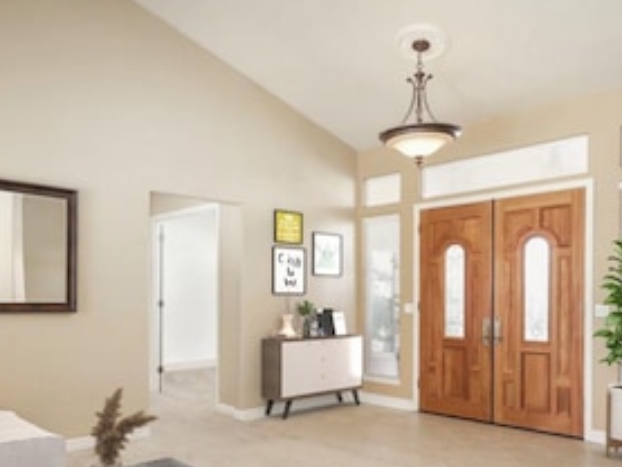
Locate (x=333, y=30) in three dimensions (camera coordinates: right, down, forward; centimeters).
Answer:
(16, -163, 517)

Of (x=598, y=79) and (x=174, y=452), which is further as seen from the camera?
(x=598, y=79)

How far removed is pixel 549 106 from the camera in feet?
18.9

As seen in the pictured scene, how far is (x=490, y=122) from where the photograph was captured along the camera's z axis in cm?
617

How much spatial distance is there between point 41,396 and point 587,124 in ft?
16.7

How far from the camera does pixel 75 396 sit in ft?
14.8

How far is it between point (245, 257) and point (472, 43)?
2.76 m

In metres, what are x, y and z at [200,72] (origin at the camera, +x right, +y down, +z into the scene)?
(-1.06, -1.46, 5.70)

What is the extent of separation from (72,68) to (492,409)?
4.90 meters

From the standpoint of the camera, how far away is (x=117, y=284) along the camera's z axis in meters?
4.88

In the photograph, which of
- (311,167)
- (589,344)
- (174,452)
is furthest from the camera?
(311,167)

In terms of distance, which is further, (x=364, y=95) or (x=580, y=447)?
(x=364, y=95)

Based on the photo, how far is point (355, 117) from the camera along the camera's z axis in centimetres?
654

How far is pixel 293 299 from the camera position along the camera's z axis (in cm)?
646

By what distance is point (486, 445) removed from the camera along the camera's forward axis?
16.2ft

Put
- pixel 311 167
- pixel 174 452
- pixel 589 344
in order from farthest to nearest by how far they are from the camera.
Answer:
1. pixel 311 167
2. pixel 589 344
3. pixel 174 452

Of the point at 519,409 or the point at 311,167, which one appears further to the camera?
the point at 311,167

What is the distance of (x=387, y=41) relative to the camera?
5.14 metres

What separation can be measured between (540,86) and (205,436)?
4.24 metres

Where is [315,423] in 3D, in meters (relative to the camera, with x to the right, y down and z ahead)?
(0.03, 1.90, 5.67)

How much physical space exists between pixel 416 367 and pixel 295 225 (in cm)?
205

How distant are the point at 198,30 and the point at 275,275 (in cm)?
245

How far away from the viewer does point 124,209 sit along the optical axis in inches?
196
